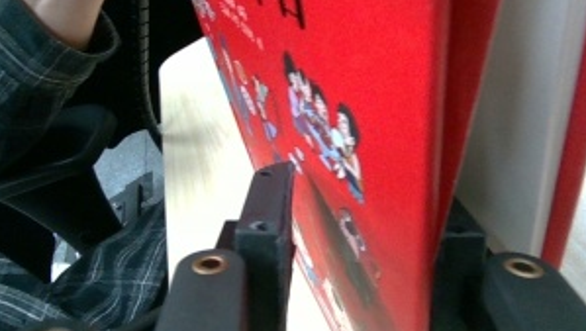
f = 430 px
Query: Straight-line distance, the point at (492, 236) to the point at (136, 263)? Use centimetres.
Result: 34.9cm
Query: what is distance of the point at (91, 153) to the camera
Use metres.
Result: 0.423m
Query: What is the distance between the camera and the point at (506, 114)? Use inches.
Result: 2.8in
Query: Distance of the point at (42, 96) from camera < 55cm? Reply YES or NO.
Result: YES
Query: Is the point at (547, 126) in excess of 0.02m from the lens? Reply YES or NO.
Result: YES
